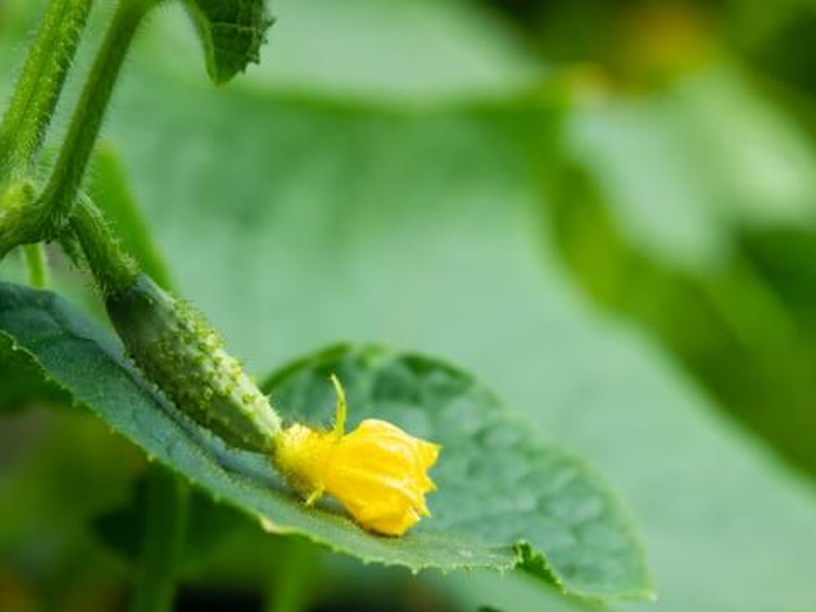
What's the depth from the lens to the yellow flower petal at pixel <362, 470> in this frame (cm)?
about 31.9 cm

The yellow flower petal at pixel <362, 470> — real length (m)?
about 0.021 m

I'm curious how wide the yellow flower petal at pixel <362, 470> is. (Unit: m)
about 0.013 m

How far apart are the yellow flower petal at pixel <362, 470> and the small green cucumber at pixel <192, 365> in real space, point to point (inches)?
about 1.1 in

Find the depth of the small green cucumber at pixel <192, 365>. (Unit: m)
about 0.312 m

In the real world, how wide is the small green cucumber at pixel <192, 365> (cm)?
about 1.0 cm

